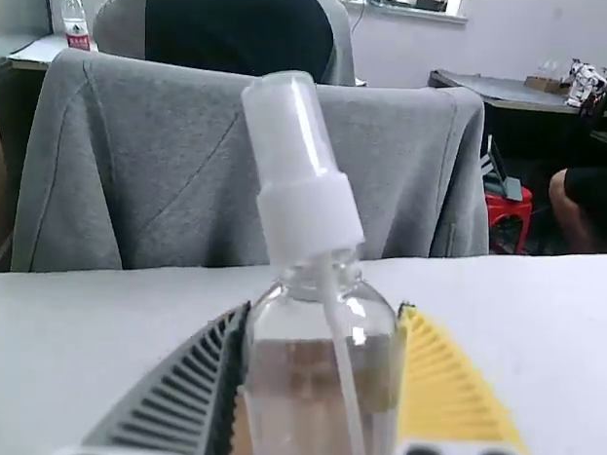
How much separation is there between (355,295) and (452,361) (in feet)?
0.090

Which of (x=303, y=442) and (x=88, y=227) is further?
(x=88, y=227)

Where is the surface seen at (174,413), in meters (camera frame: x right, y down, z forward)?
(-0.025, 0.036, 0.085)

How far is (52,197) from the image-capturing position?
441 millimetres

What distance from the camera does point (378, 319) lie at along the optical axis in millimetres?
110

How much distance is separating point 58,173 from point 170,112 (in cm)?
12.7

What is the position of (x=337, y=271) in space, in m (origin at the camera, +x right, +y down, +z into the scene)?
(0.008, 0.011, 0.107)

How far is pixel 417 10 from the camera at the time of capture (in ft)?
7.302

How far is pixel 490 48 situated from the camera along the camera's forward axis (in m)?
2.351

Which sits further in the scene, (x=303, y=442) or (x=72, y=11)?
(x=72, y=11)

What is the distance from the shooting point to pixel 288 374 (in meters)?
0.109

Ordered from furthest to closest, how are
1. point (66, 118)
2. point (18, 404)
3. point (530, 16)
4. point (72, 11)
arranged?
point (530, 16) → point (72, 11) → point (66, 118) → point (18, 404)

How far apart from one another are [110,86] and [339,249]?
1.205ft

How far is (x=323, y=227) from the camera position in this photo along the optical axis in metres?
0.102

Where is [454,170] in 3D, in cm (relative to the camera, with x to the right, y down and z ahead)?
(18.2, -6.9, 53.2)

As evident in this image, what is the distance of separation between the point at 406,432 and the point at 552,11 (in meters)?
2.803

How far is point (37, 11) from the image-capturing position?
5.090ft

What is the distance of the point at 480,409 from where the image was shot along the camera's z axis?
84mm

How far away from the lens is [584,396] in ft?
1.199

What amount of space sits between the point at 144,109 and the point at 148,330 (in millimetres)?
200

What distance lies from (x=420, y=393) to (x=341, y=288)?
0.030m

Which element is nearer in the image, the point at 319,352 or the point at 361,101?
the point at 319,352

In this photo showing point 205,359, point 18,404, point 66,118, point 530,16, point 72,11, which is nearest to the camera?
point 205,359
